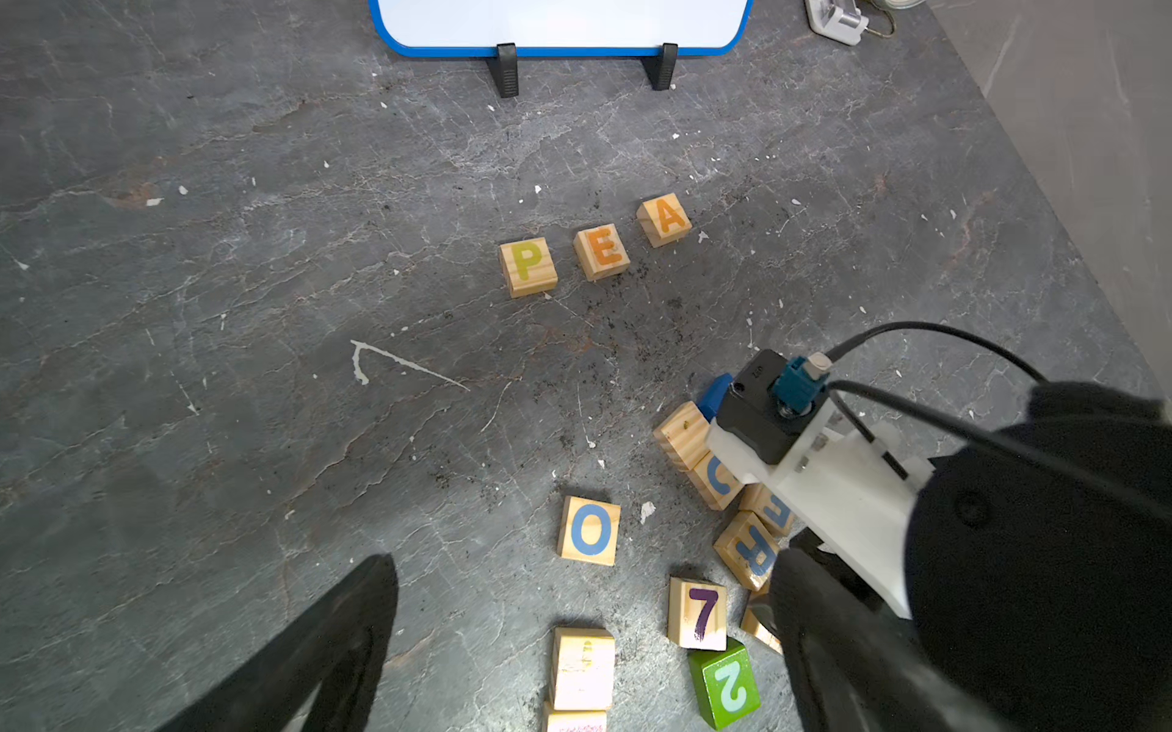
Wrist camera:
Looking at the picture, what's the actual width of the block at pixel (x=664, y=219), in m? ~0.034 meters
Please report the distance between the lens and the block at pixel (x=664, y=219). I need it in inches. ~11.8 inches
